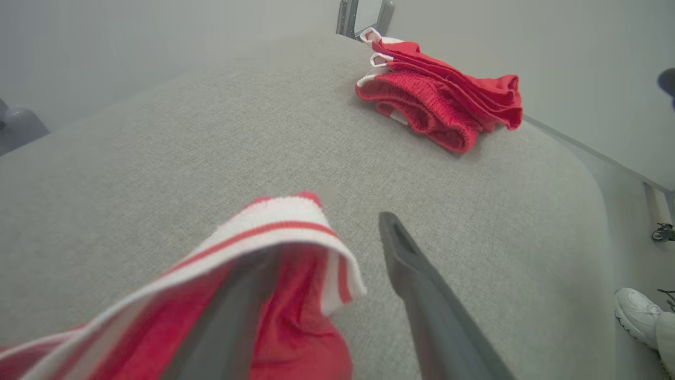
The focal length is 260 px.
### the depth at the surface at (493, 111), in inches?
8.7 inches

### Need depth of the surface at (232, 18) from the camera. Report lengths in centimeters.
59.3 centimeters

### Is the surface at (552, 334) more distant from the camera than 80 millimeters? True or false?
true

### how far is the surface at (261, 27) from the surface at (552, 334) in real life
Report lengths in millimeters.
823 millimeters

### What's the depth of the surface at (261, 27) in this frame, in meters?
0.675 meters

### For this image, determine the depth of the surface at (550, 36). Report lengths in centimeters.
71.8 centimeters

